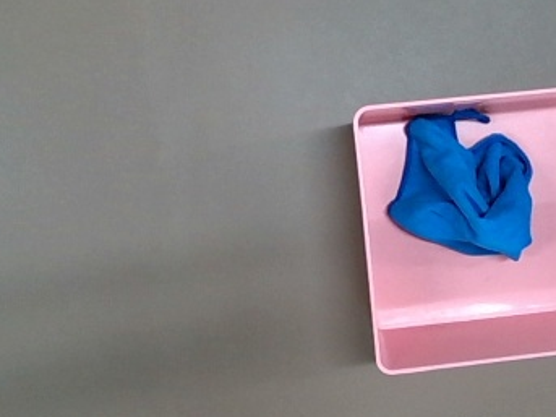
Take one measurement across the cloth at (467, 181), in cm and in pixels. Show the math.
True size ≈ 12.5 cm
Edge pixels: (405, 167), (530, 195)
Size in the image = √((530 − 405)² + (195 − 167)²) = 128 px
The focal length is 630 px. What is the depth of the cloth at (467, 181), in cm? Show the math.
Distance from the camera = focal length × true size / size in the image = 630 × 12.5 / 128 = 61.5 cm
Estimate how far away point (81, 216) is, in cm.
64.4
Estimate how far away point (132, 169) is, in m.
0.64
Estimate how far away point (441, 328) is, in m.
0.65
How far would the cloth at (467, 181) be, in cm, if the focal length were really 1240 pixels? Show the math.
Distance from the camera = focal length × true size / size in the image = 1240 × 12.5 / 128 = 121.1 cm
